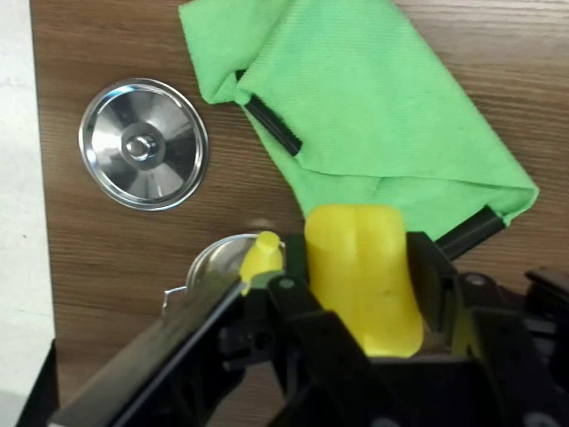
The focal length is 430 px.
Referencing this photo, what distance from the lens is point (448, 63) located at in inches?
11.34

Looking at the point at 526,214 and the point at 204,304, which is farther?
the point at 526,214

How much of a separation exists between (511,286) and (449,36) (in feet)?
0.605

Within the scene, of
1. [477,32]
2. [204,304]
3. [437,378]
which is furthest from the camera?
[477,32]

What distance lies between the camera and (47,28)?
30.9cm

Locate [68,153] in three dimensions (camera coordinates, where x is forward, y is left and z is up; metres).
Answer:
(0.333, 0.165, 0.046)

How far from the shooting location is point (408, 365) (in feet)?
0.311

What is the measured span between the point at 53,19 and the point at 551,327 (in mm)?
345

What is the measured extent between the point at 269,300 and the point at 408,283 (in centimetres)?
6.3

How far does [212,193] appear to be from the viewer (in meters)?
0.328

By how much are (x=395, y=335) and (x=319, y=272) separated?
0.114 feet

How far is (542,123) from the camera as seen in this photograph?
0.291 meters

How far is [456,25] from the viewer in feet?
0.924

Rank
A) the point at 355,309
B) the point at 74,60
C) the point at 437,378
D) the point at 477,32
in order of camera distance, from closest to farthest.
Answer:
the point at 437,378 → the point at 355,309 → the point at 477,32 → the point at 74,60

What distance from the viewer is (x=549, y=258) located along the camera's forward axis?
1.028ft

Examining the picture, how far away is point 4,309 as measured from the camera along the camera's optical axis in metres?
1.195

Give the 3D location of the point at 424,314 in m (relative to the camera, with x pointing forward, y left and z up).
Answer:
(0.149, -0.048, -0.035)

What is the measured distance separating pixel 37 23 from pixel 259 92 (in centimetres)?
16.8

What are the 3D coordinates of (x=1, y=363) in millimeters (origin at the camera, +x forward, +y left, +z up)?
(1249, 809, -428)

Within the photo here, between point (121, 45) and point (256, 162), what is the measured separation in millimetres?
125

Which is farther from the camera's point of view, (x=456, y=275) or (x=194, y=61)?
(x=194, y=61)

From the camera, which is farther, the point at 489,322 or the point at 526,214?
the point at 526,214

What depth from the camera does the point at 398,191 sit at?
30.7 cm
